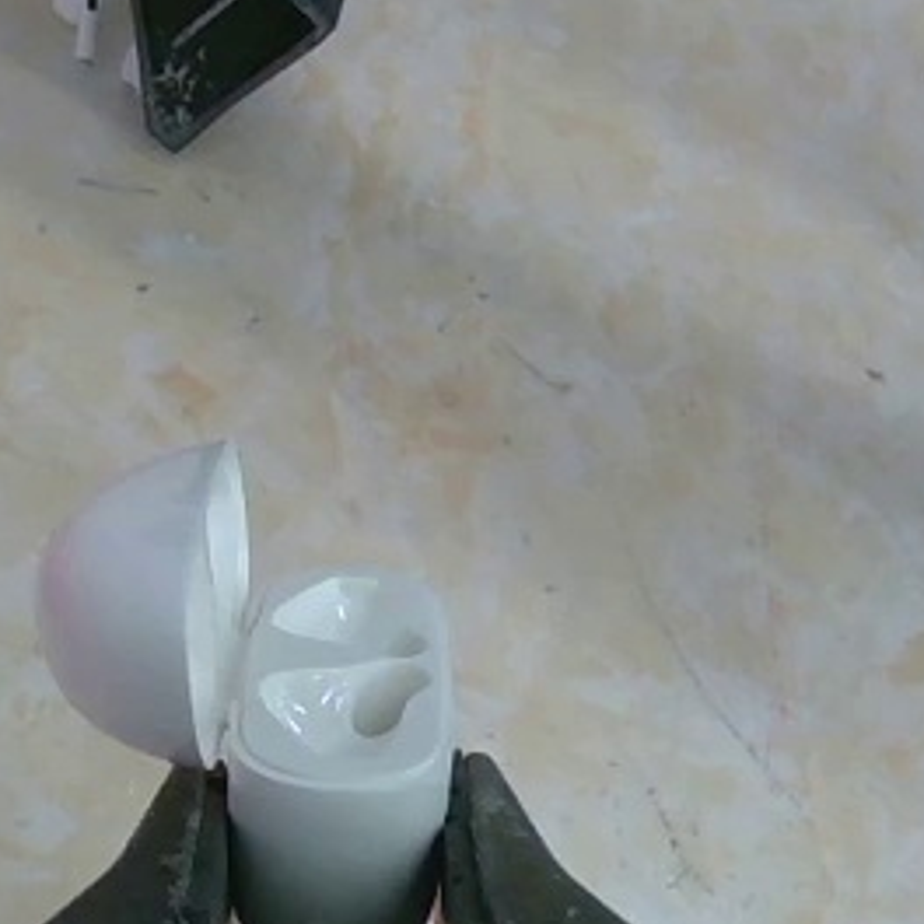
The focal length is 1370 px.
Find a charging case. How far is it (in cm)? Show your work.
Position in the image: (309, 684)
Opposite edges: (121, 480), (432, 882)
Size in the image = sqrt((432 - 121)^2 + (882 - 480)^2) = 508 px
Actual size: about 4.6 cm
Depth = focal length * actual size / size in the image = 1370 * 4.6 / 508 = 12.4 cm
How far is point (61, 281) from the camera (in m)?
0.402
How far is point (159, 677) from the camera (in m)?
0.121
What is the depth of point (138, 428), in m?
0.386
